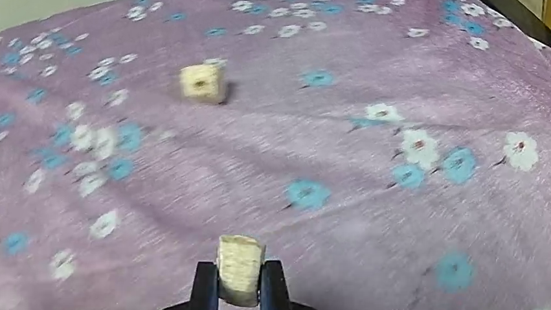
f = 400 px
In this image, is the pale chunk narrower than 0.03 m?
yes
